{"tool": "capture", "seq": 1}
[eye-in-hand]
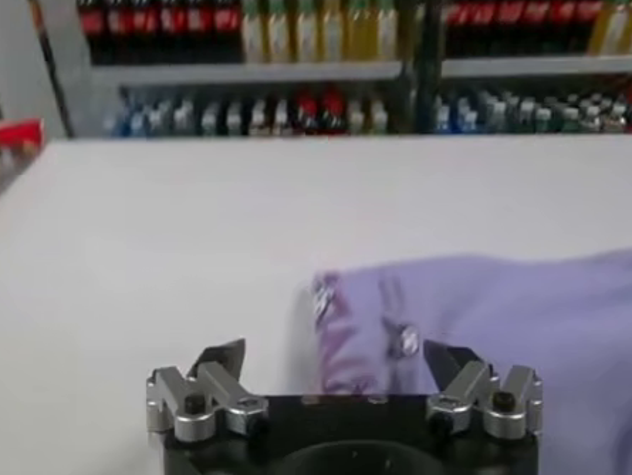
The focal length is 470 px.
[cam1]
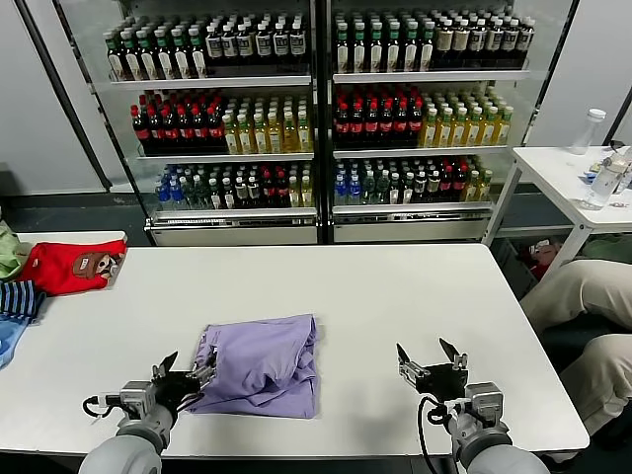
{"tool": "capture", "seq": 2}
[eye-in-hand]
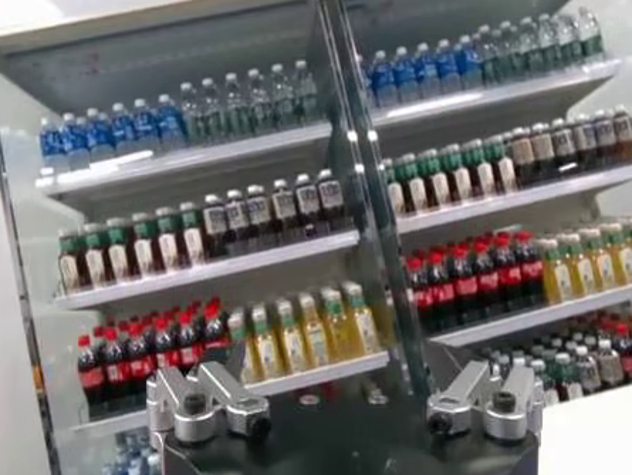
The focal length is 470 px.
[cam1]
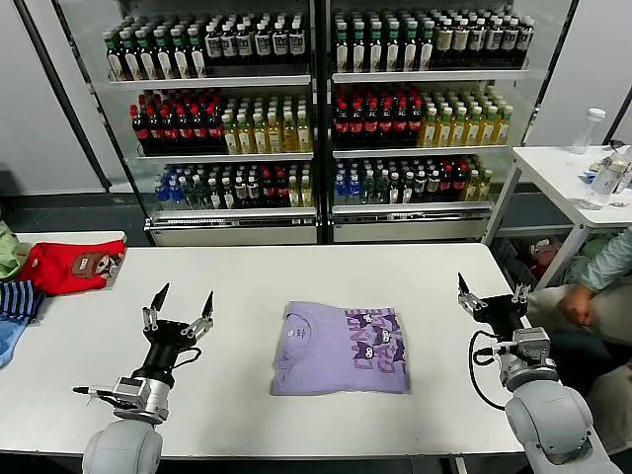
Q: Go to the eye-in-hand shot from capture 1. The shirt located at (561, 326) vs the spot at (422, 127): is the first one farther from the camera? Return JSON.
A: {"answer": false}
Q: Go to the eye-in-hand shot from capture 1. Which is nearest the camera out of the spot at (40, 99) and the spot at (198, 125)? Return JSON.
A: {"answer": "spot at (198, 125)"}
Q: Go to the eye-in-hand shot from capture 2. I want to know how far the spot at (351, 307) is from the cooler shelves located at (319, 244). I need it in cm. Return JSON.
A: {"answer_cm": 20.9}
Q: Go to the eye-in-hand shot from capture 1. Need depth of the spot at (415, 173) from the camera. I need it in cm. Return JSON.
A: {"answer_cm": 49.0}
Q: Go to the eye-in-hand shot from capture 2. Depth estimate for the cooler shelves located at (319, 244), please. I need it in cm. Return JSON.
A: {"answer_cm": 134.4}
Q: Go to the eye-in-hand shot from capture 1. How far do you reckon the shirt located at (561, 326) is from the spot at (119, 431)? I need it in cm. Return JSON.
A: {"answer_cm": 25.2}
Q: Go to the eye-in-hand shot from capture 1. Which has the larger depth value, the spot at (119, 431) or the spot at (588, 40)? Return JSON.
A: {"answer": "spot at (588, 40)"}
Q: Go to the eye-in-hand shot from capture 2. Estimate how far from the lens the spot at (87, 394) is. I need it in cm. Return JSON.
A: {"answer_cm": 127.1}
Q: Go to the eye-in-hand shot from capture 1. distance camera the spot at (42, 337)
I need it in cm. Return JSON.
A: {"answer_cm": 28.6}
